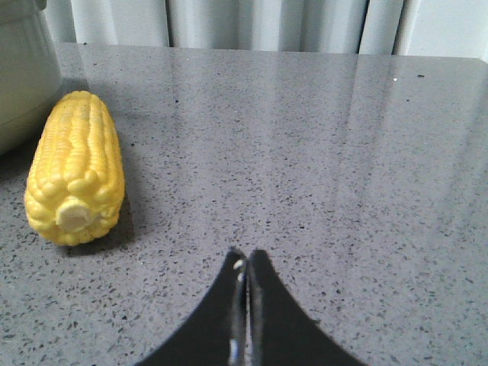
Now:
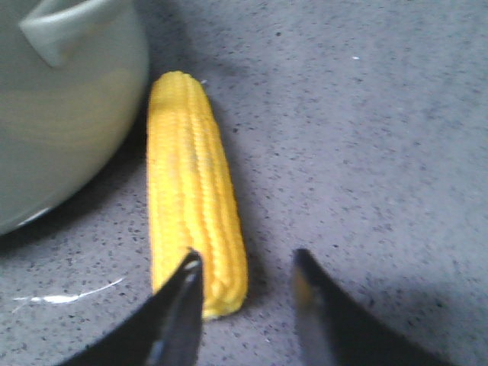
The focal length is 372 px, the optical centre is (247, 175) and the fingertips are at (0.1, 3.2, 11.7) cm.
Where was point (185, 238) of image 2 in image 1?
[64, 148]
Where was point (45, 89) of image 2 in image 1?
out of view
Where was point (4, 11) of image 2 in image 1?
out of view
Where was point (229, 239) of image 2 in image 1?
[109, 158]
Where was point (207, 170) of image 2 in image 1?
[96, 122]
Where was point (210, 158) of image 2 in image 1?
[101, 121]
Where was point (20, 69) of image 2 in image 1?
out of view
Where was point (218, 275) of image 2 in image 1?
[93, 168]
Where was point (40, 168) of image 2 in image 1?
out of view
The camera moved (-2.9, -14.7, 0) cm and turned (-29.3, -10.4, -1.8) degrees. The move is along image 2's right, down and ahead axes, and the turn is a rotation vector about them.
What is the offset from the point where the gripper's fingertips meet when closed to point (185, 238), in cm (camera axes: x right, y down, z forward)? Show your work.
Match in image 1: (64, 148)
Lens distortion: small
Corrected for the turn = (64, 148) rotated by (29.3, 10.4, 1.8) degrees = (121, -66)
Disparity in y = -66 - 238 = -304 px
Pixels from centre = -66 - 175 = -241 px
Depth = (focal length * move down - pixels from centre * move ahead) / disparity = (372 * (-14.7) - (-241) * 0) / (-304) = (-5468.4 - 0) / (-304) = -5468.4 / (-304) = 18.0 cm
Right of the camera = (x - centre x) * depth / focal length = (185 - 247) * 18.0 / 372 = -3.0 cm
Down from the camera = (y - centre y) * depth / focal length = (238 - 175) * 18.0 / 372 = 3.0 cm
Offset = (right, down, depth) - fingertips = (-3.0, 3.0, 18.0) - (0.1, 3.2, 11.7) = (-3.1, -0.2, 6.3) cm
Would the fingertips close on that exact spot? no
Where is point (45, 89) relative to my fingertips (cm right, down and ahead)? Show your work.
Match in image 1: out of view, so can't triangulate
Depth by eye: about 17.4 cm
Right of the camera: about -9.3 cm
Down from the camera: about -3.9 cm
Offset = (right, down, depth) - fingertips = (-9.3, -3.9, 17.4) - (0.1, 3.2, 11.7) = (-9.4, -7.1, 5.7) cm
Would the fingertips close on that exact spot? no
